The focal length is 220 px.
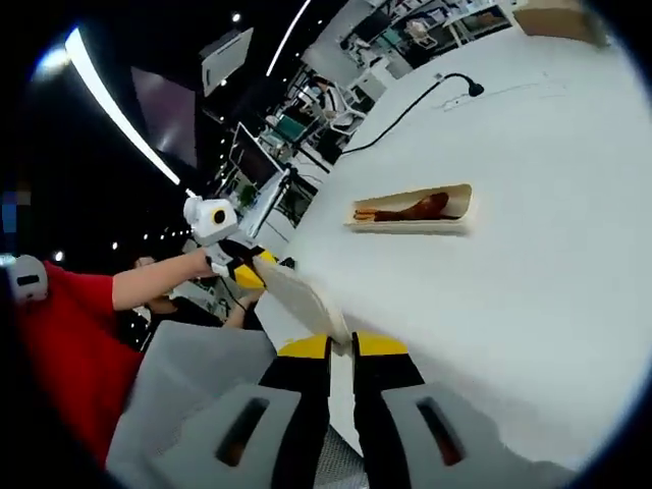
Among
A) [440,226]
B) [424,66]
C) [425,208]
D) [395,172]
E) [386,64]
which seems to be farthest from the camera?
[386,64]

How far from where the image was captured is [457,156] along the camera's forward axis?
0.28 meters

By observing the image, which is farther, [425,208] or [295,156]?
[295,156]

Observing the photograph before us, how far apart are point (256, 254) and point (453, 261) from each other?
0.29 m

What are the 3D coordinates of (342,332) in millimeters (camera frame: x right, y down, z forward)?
(4, 56, 121)

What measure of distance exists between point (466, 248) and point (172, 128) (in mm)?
986

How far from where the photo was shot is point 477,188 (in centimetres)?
22.2

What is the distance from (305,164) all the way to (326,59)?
4.47m

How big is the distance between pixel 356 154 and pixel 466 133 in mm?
399

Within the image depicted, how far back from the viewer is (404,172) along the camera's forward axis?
14.63 inches

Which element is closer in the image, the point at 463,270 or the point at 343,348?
the point at 343,348

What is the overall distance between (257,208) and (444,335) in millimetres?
875

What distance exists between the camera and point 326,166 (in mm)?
2249

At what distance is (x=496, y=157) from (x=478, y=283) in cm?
17.3

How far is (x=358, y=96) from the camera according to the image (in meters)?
3.23

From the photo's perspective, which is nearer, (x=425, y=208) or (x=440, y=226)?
(x=440, y=226)

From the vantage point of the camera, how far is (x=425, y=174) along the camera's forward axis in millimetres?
321

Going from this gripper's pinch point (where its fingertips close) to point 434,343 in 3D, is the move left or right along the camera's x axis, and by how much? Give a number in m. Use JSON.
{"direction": "right", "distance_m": 0.083}

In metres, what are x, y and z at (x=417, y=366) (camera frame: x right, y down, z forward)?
(0.079, 0.125, 0.174)

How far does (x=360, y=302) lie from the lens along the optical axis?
0.29 m

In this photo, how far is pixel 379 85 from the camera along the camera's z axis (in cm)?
271.9

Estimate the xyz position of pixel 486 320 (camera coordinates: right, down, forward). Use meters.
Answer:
(0.131, 0.072, 0.146)

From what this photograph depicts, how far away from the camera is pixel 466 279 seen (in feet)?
0.61

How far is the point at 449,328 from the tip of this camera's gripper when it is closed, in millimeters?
109

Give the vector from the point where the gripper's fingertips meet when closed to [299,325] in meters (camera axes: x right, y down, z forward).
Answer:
(-0.082, 0.108, 0.253)

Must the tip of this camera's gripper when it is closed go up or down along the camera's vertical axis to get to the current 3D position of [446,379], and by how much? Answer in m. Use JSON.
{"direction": "down", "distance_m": 0.069}

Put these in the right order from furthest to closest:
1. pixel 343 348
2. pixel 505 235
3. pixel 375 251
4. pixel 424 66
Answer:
pixel 424 66, pixel 375 251, pixel 505 235, pixel 343 348
